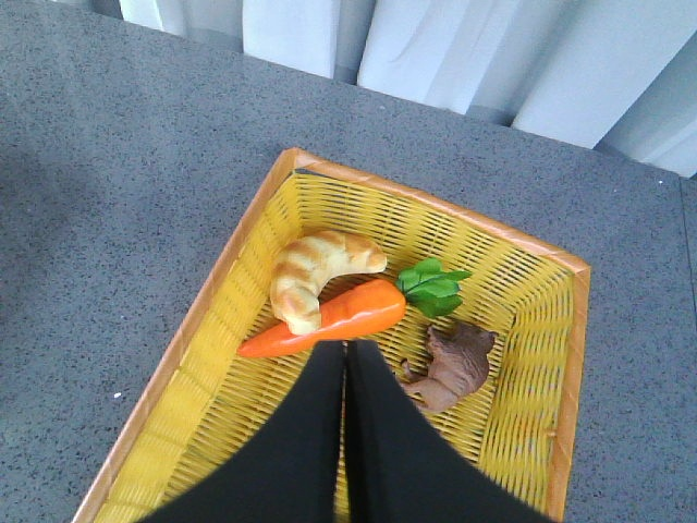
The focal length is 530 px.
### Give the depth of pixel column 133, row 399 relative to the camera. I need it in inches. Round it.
About 16 in.

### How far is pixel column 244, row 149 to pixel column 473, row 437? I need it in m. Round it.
About 0.34 m.

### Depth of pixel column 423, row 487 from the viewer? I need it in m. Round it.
About 0.06 m.

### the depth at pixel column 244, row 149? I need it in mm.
About 536 mm.

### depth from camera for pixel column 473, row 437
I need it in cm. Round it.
About 44 cm.

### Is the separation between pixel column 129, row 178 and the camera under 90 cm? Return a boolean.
True

